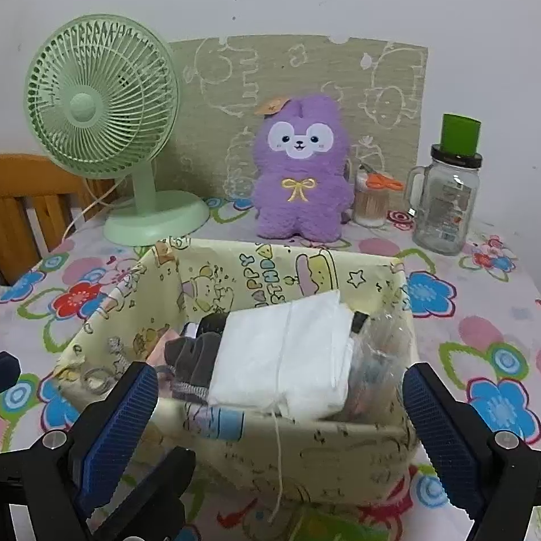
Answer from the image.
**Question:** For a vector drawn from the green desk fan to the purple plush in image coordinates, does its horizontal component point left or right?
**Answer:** Right

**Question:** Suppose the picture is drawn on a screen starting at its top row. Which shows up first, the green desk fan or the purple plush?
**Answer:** The green desk fan

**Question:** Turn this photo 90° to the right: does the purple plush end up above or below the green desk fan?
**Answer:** Below

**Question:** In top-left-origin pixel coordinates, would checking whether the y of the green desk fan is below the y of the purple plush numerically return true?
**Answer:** Yes

